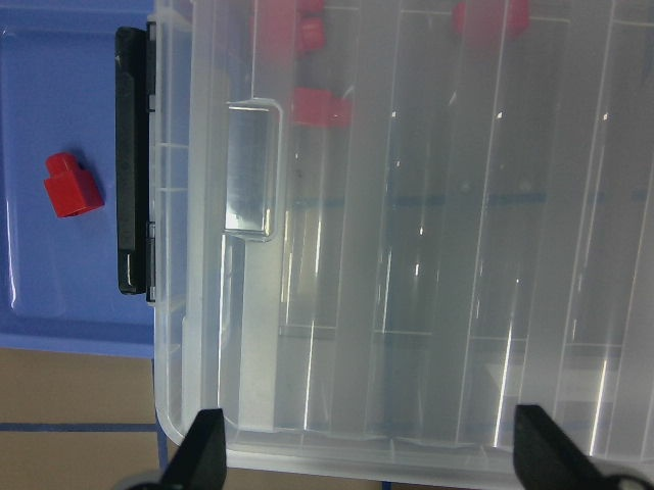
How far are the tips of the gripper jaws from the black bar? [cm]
23.1 centimeters.

